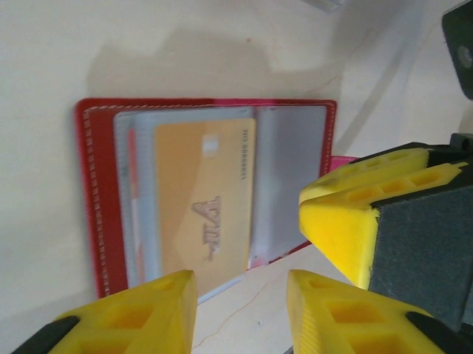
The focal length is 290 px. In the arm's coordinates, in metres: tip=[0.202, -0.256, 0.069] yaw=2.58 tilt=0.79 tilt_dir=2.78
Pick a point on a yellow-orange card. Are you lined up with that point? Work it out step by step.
Yellow-orange card: pixel (204, 162)
Going straight down, the gripper lands at: (169, 237)
Error right in the picture ≈ 0.019 m
Error up in the picture ≈ 0.030 m
Picture right, in the arm's axes = (cos(yaw), sin(yaw)) = (cos(2.58), sin(2.58)) = (-0.846, 0.533)
Picture up, in the arm's axes = (-sin(yaw), cos(yaw)) = (-0.533, -0.846)
Move = error right × picture right + error up × picture up = 0.019 × (-0.846, 0.533) + 0.030 × (-0.533, -0.846) = (-0.032, -0.015) m
Goal = tip + move = (0.202, -0.256) + (-0.032, -0.015) = (0.170, -0.271) m
Length of the move = √((-0.032)² + (-0.015)²) = 0.035 m
Lined up (within 0.02 m)? 0.035 ≥ 0.02, so no
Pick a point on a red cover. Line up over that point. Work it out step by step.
Red cover: pixel (96, 113)
Going straight down, the gripper lands at: (169, 237)
Error right in the picture ≈ -0.020 m
Error up in the picture ≈ 0.054 m
Picture right, in the arm's axes = (cos(yaw), sin(yaw)) = (cos(2.58), sin(2.58)) = (-0.846, 0.533)
Picture up, in the arm's axes = (-sin(yaw), cos(yaw)) = (-0.533, -0.846)
Move = error right × picture right + error up × picture up = -0.020 × (-0.846, 0.533) + 0.054 × (-0.533, -0.846) = (-0.012, -0.056) m
Goal = tip + move = (0.202, -0.256) + (-0.012, -0.056) = (0.190, -0.312) m
Length of the move = √((-0.012)² + (-0.056)²) = 0.057 m
Lined up before moving (within 0.02 m)? 0.057 ≥ 0.02, so no
